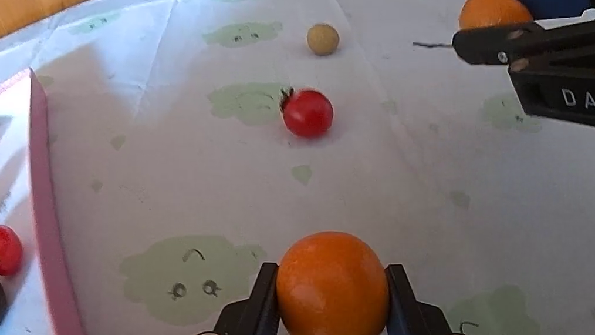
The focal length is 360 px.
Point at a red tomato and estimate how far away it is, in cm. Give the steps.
Pixel: (305, 109)
Endpoints: (282, 117), (332, 110)
Size in pixels = sqrt((332 - 282)^2 + (117 - 110)^2) = 50 px
Real size ≈ 2.8 cm
Depth = focal length * real size / size in pixels = 360 * 2.8 / 50 = 20.2 cm
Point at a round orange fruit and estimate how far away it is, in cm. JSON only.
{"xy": [331, 287], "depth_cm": 9.5}
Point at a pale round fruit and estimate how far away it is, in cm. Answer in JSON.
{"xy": [321, 37], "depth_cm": 25.9}
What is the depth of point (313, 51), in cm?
26.6
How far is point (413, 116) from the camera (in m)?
0.226
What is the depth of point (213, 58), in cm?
26.2
